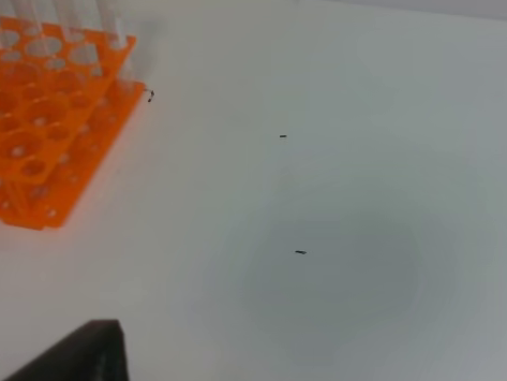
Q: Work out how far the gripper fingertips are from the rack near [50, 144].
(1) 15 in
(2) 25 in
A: (1) 15 in
